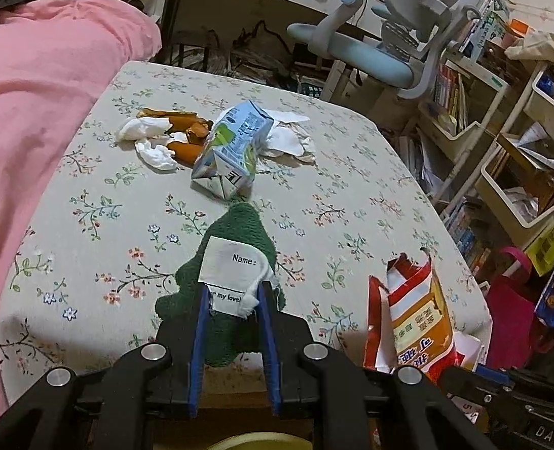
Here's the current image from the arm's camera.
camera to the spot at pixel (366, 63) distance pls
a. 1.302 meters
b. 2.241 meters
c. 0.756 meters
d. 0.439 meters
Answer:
c. 0.756 meters
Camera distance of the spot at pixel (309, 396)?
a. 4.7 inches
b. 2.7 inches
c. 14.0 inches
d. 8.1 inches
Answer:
b. 2.7 inches
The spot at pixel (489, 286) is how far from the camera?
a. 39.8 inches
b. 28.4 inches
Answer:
b. 28.4 inches
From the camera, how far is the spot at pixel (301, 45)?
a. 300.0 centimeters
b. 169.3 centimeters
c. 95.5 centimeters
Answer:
b. 169.3 centimeters
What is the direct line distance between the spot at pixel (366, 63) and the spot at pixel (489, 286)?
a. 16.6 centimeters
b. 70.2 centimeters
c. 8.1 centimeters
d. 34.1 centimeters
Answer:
b. 70.2 centimeters
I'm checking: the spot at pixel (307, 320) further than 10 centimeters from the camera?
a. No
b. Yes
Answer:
b. Yes
